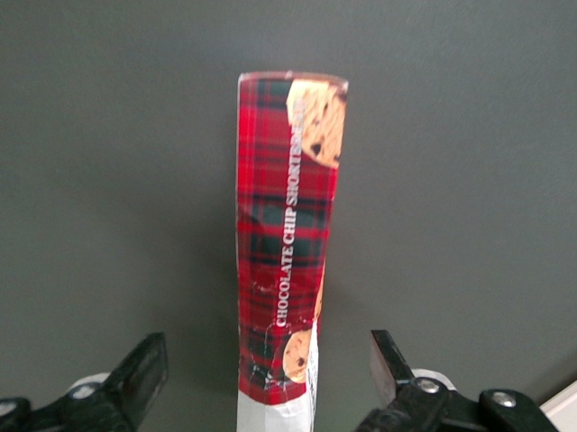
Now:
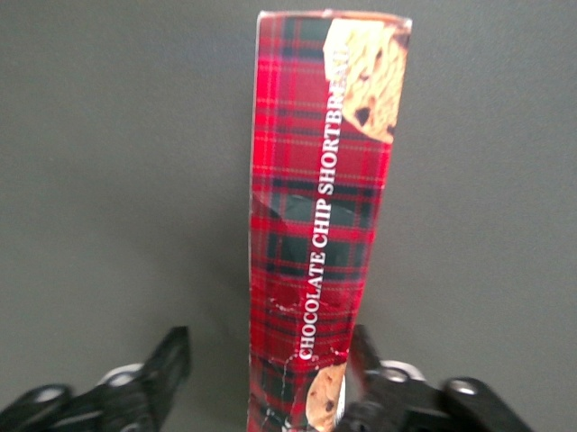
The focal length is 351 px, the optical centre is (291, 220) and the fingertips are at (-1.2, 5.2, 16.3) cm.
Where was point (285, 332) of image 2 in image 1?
[265, 307]
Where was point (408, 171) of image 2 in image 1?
[364, 176]
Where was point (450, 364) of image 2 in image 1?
[404, 333]
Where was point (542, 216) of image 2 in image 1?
[471, 210]
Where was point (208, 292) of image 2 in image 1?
[201, 281]
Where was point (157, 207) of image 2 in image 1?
[154, 209]
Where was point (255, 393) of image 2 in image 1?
[244, 355]
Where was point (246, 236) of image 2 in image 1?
[233, 235]
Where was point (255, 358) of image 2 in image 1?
[243, 328]
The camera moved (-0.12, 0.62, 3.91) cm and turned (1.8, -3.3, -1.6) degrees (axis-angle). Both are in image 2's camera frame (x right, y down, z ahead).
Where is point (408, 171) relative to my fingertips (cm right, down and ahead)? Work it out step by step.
Same point in image 1: (364, 176)
Lens distortion: small
Without the rotation = (364, 176) rotated by (-1.8, 3.3, 1.6) degrees = (386, 189)
Disparity in x = 386 − 408 = -22 px
Pixels from centre = 386 − 291 = 95 px
Depth = (focal length × move right − pixels from centre × move ahead) / disparity = (351 × (-0.12) − 95 × 3.91) / (-22) = (-42.12 − 371.45) / (-22) = -413.57 / (-22) = 18.8 cm
Right of the camera = (x − centre x) × depth / focal length = (408 − 291) × 18.8 / 351 = 6.3 cm
Down from the camera = (y − centre y) × depth / focal length = (171 − 220) × 18.8 / 351 = -2.6 cm
Offset = (right, down, depth) − fingertips = (6.3, -2.6, 18.8) − (-1.2, 5.2, 16.3) = (7.5, -7.8, 2.5) cm
Would closing now pinch that exact spot? no
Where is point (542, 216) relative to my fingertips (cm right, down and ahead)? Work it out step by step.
Same point in image 1: (471, 210)
Lens distortion: small
Without the rotation = (471, 210) rotated by (-1.8, 3.3, 1.6) degrees = (497, 226)
Disparity in x = 497 − 542 = -45 px
Pixels from centre = 497 − 291 = 206 px
Depth = (focal length × move right − pixels from centre × move ahead) / disparity = (351 × (-0.12) − 206 × 3.91) / (-45) = (-42.12 − 805.46) / (-45) = -847.58 / (-45) = 18.8 cm
Right of the camera ≈ 13.6 cm
Down from the camera ≈ -0.2 cm
Offset = (right, down, depth) − fingertips = (13.6, -0.2, 18.8) − (-1.2, 5.2, 16.3) = (14.8, -5.4, 2.5) cm
Would closing now pinch that exact spot? no
